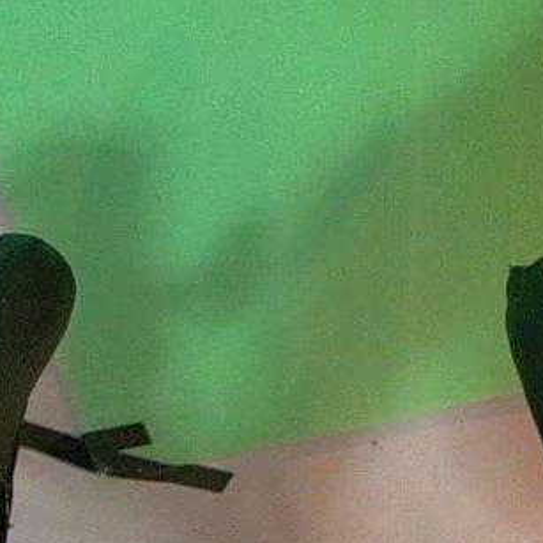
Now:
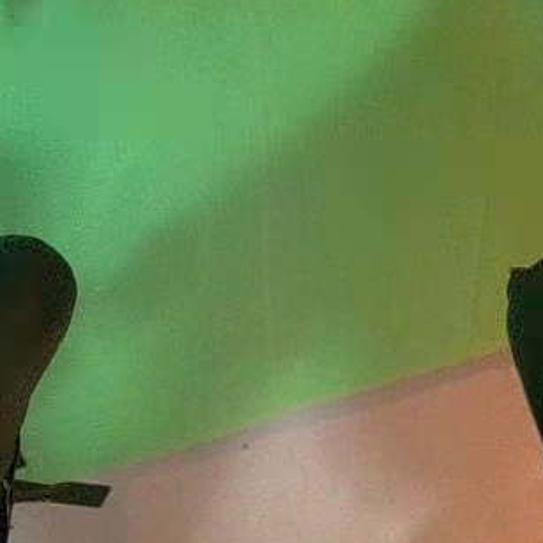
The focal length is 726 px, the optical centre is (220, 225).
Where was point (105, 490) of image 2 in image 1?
[227, 476]
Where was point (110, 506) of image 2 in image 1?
[234, 492]
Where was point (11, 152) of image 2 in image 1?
[159, 118]
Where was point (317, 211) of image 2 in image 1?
[475, 192]
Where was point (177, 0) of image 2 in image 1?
out of view
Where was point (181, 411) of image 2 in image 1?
[314, 399]
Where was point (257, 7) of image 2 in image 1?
out of view
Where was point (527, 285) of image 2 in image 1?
on the gripper
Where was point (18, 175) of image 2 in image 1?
[165, 142]
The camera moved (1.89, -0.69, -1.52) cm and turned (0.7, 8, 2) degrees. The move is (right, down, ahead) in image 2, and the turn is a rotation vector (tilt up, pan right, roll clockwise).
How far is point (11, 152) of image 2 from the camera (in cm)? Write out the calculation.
In image 1: (159, 118)
Lens distortion: small
Without the rotation = (159, 118) rotated by (-0.7, -8, -2) degrees = (52, 129)
Parallax in x = 52 - 11 = 41 px
Pixels from centre = 52 - 220 = -168 px
Depth = (focal length * move right - pixels from centre * move ahead) / parallax = (726 * 1.89 - (-168) * (-1.52)) / 41 = (1372.14 - 255.36) / 41 = 1116.78 / 41 = 27.2 cm
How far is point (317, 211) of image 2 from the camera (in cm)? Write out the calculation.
In image 1: (475, 192)
Lens distortion: small
Without the rotation = (475, 192) rotated by (-0.7, -8, -2) degrees = (365, 195)
Parallax in x = 365 - 317 = 48 px
Pixels from centre = 365 - 220 = 145 px
Depth = (focal length * move right - pixels from centre * move ahead) / parallax = (726 * 1.89 - 145 * (-1.52)) / 48 = (1372.14 - (-220.4)) / 48 = 1592.54 / 48 = 33.2 cm
